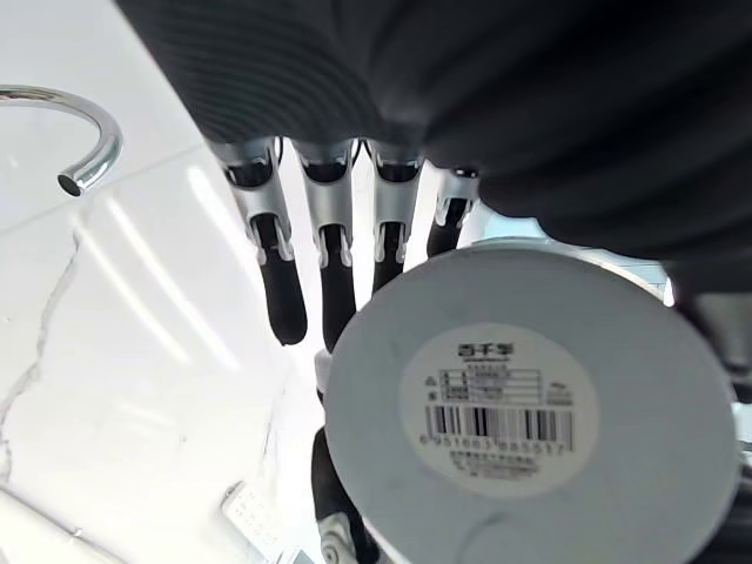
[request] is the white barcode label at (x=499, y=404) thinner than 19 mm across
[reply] no
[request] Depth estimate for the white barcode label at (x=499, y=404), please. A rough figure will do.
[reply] 90 mm
